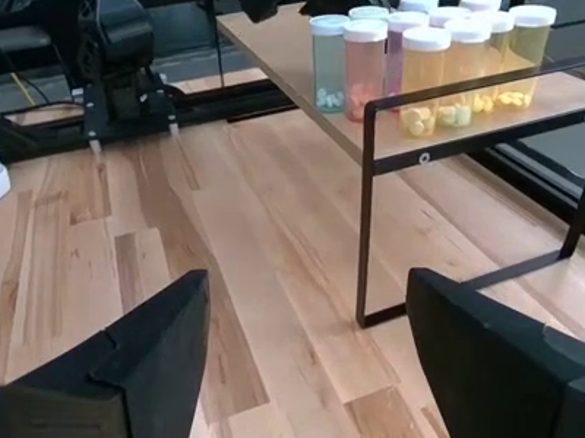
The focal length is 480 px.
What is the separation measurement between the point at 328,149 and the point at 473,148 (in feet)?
0.989

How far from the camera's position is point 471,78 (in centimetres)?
28.2

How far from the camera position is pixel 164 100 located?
66.1cm

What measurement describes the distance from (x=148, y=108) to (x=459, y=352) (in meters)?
0.631

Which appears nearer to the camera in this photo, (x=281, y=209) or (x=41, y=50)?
(x=281, y=209)

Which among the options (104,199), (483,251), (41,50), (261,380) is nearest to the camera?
(261,380)

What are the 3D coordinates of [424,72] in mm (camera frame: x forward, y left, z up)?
(272, -75, 84)

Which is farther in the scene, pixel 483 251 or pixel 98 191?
pixel 98 191

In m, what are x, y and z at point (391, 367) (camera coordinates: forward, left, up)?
(0.334, -0.068, -0.102)

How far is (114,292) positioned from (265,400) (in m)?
0.170

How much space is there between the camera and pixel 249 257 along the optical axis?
1.422 ft

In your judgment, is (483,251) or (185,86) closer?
(483,251)

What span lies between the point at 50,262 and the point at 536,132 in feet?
1.373

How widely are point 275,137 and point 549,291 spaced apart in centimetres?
36.3

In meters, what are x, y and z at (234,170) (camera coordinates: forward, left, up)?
(0.557, 0.069, 0.058)

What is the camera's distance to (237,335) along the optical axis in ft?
1.189

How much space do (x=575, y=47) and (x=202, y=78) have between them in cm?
318.6

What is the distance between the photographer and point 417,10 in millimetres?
314

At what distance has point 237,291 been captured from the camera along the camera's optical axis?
15.73 inches

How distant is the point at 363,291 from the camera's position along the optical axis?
1.121 ft

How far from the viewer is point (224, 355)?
347mm

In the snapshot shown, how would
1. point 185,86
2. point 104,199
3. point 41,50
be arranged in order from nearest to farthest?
1. point 104,199
2. point 185,86
3. point 41,50

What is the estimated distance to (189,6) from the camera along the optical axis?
96.79 inches
